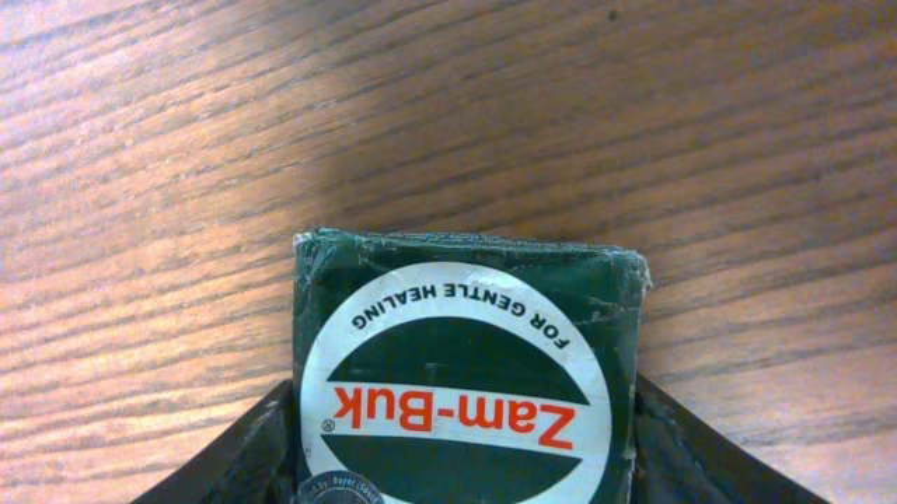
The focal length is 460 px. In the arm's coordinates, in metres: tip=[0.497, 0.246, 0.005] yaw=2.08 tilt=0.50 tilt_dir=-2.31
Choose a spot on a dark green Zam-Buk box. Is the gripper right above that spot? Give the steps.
Dark green Zam-Buk box: at (466, 331)
Spot straight below the gripper: (443, 416)
Error right in the picture ~ 0.007 m
Error up in the picture ~ 0.020 m
Picture right, in the arm's axes = (cos(yaw), sin(yaw)) = (cos(2.08), sin(2.08)) = (-0.487, 0.873)
Picture up, in the arm's axes = (-sin(yaw), cos(yaw)) = (-0.873, -0.487)
Move = error right * picture right + error up * picture up = 0.007 * (-0.487, 0.873) + 0.020 * (-0.873, -0.487) = (-0.021, -0.004) m
New position = tip + move = (0.497, 0.246) + (-0.021, -0.004) = (0.476, 0.242) m
Length of the move = sqrt((-0.021)**2 + (-0.004)**2) = 0.021 m
Lined up (within 0.02 m)? 0.021 >= 0.02, so no
